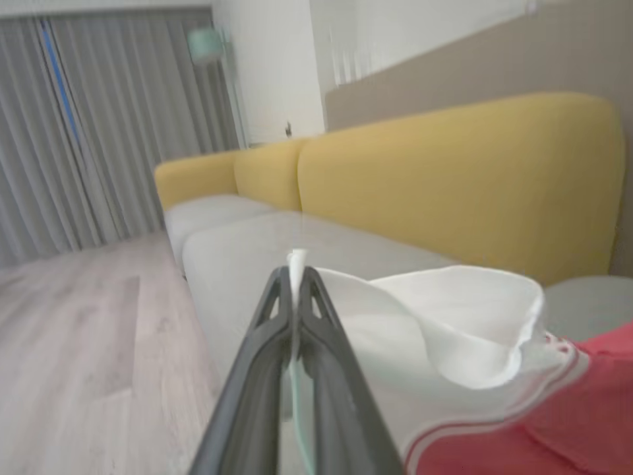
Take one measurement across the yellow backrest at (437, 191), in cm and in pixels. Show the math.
Actual size ≈ 110.3 cm
Opposite edges: (300, 196), (621, 186)
Apparent size = √((621 - 300)² + (196 - 186)²) = 321 px
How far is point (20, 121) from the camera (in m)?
2.67
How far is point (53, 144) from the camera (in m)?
2.81
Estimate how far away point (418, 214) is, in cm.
87.3
